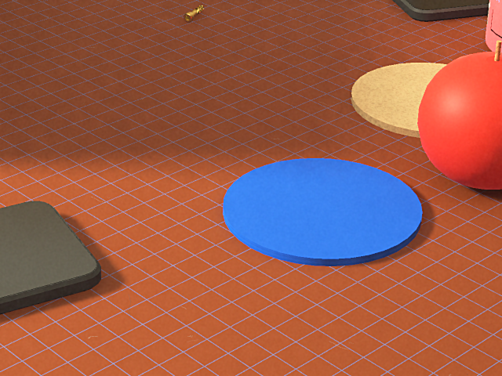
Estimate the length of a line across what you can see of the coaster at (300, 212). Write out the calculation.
Real size ≈ 9.6 cm
Opposite edges: (223, 212), (421, 212)
Apparent size = 421 - 223 = 198 px
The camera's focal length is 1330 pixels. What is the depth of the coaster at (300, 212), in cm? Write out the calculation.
Depth = focal length · real size / apparent size = 1330 · 9.6 / 198 = 64.5 cm
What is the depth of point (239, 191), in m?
0.660
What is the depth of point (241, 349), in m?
0.553
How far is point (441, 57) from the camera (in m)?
0.816
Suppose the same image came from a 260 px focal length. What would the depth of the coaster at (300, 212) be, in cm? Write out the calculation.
Depth = focal length · real size / apparent size = 260 · 9.6 / 198 = 12.6 cm
